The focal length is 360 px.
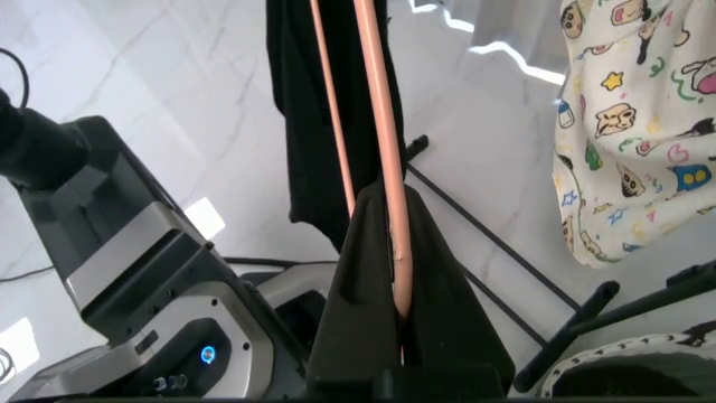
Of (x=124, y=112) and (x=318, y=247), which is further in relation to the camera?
(x=124, y=112)

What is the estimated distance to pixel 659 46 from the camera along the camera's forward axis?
36.7cm

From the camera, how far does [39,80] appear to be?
63.32 inches

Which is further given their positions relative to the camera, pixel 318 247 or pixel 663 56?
pixel 318 247

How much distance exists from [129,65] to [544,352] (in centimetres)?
191.5

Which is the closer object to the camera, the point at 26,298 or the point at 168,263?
the point at 168,263

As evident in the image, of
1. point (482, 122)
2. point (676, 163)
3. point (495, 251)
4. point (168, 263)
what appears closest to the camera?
point (676, 163)

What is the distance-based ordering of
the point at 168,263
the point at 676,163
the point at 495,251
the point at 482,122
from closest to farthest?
the point at 676,163
the point at 168,263
the point at 495,251
the point at 482,122

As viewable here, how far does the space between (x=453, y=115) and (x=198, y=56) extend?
111.2 cm

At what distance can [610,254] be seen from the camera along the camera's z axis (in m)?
0.443

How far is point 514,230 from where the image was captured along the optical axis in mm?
1100

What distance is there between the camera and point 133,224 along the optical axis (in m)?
0.421

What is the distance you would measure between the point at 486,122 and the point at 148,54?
148.1 cm

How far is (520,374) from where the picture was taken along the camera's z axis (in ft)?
3.009

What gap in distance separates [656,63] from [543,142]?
0.893 m

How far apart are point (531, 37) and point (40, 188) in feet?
4.641

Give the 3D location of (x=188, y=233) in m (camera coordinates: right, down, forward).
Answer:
(-0.199, 0.036, 0.419)

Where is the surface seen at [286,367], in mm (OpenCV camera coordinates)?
(-71, 164, 355)

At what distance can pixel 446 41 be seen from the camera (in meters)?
1.455

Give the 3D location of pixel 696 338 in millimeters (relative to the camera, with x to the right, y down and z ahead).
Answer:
(507, 204, 534)

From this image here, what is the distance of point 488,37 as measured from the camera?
1.395m

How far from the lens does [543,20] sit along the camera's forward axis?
3.848ft

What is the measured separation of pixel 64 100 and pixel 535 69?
194.6cm
